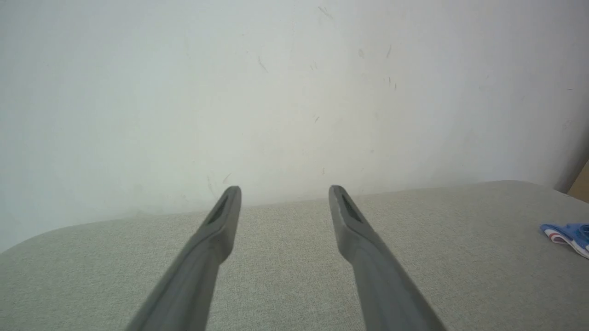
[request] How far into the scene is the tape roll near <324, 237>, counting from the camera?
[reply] I can't spot any tape roll.
[request] If you measured from the camera, would the surface at <496, 108> or the white wall near <294, 69> be closer?
[reply] The white wall near <294, 69> is nearer.
